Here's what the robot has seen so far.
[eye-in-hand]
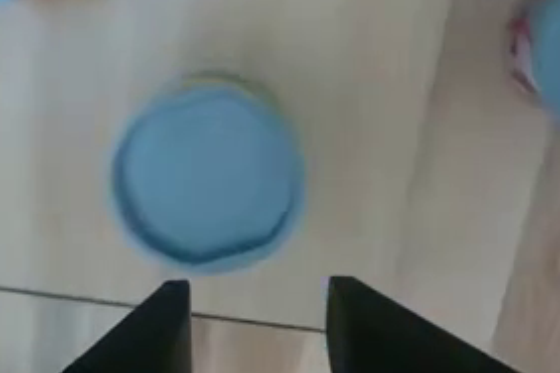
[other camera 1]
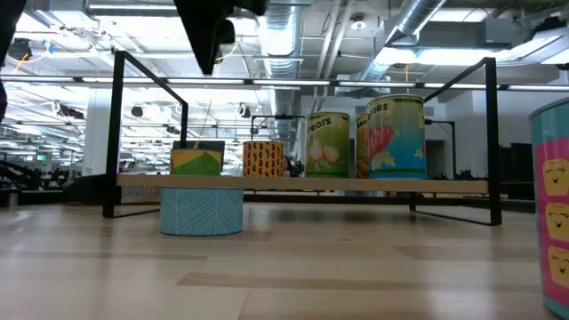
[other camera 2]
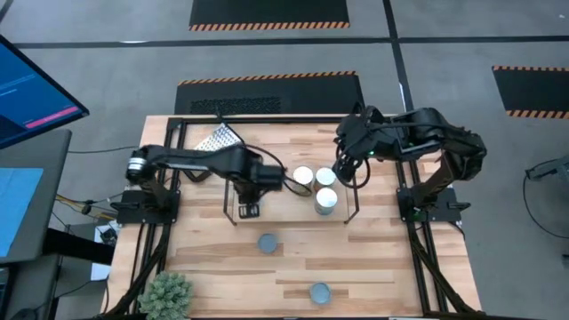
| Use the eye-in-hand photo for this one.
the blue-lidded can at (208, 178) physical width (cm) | 6.5 |
